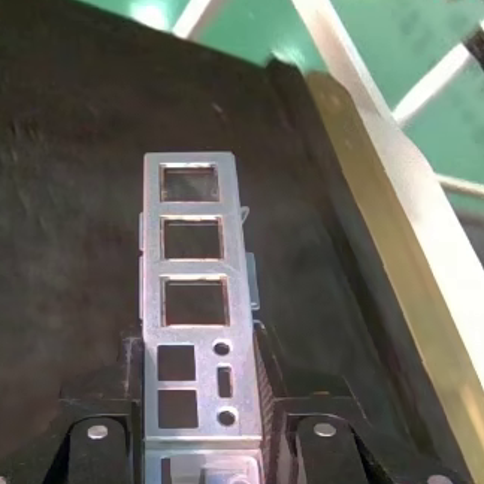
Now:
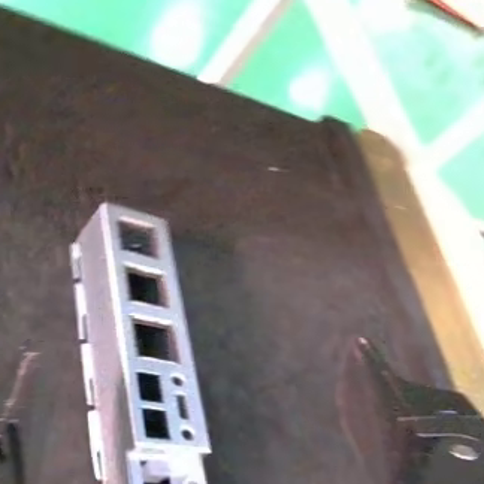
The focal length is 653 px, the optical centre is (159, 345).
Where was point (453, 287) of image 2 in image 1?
[402, 220]
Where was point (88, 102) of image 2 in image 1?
[22, 41]
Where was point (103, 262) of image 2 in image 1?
moved
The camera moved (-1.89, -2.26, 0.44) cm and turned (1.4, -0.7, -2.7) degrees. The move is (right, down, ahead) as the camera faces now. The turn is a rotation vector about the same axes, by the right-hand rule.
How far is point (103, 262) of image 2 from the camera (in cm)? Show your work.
Match in image 1: it moved, so can't triangulate
Estimated depth ~ 22.0 cm
